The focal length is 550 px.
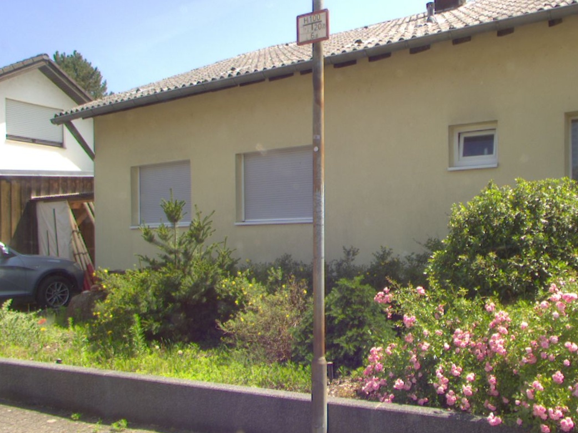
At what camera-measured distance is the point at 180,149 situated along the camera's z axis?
34.9ft

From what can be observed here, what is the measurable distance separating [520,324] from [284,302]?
2.66 m

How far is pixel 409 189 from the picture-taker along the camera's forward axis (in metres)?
7.94

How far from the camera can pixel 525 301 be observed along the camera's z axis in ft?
13.4

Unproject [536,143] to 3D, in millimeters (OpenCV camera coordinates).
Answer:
(3216, -914, 6953)

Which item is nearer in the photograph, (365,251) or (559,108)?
(559,108)

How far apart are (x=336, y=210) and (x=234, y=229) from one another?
2.12m

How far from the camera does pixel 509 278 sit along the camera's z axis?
414 cm

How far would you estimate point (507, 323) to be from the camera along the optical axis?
3.56m

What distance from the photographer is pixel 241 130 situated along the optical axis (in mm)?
9783

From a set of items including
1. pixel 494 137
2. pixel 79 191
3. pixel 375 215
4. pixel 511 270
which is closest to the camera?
pixel 511 270

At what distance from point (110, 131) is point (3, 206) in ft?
12.6

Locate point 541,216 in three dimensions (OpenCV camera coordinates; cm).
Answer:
(208, 0, 438)

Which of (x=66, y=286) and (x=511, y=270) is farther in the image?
(x=66, y=286)

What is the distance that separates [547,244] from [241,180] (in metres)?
6.47

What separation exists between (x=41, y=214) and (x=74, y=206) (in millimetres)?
985

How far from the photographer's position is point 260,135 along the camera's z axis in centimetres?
956

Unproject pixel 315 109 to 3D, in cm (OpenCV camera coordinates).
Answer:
(18, -70, 373)

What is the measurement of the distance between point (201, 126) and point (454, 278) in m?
6.78

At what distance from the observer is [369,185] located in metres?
8.33

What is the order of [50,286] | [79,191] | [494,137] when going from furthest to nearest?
[79,191] → [50,286] → [494,137]

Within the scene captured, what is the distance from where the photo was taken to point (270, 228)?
30.8 feet
